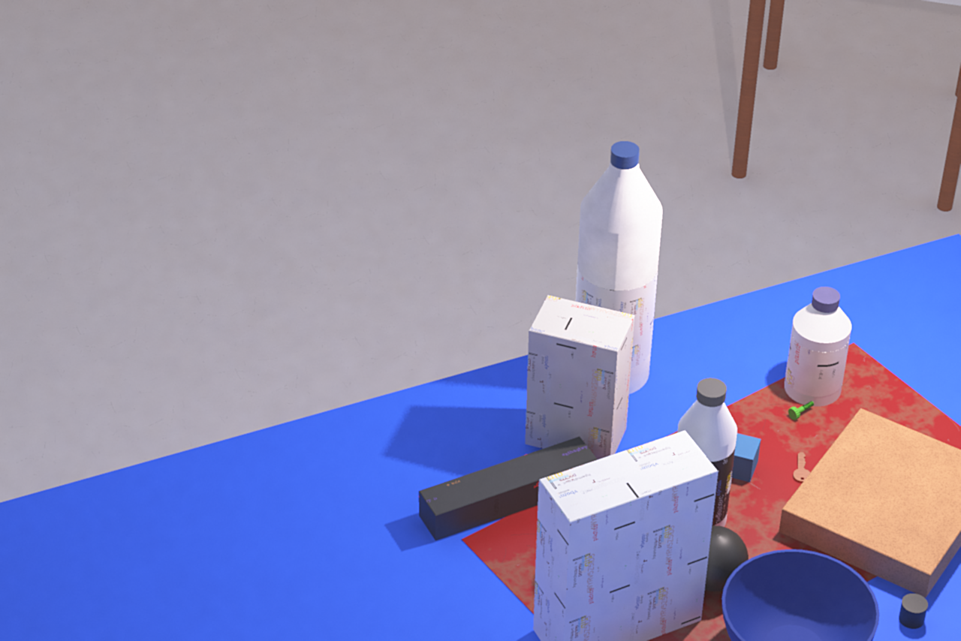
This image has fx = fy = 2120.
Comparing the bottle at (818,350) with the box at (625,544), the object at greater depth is the bottle.
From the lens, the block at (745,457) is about 7.4 ft away.
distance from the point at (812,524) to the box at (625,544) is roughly 0.9 ft
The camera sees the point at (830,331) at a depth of 7.6 ft.
